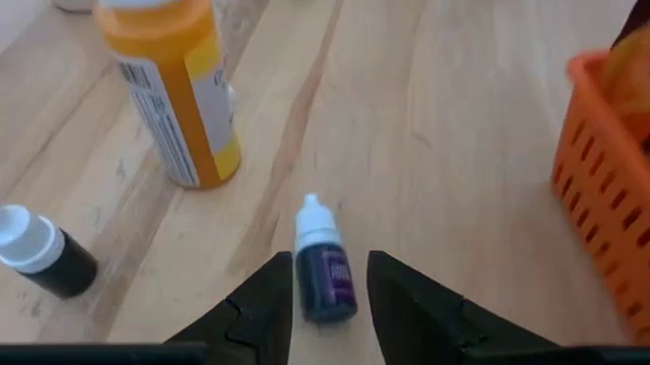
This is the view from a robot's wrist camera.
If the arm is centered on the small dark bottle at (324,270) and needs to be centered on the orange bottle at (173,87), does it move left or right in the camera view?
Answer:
Left.
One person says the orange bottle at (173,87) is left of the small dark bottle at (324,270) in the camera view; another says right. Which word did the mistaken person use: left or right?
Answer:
Right.
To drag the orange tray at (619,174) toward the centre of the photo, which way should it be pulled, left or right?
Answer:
Left.
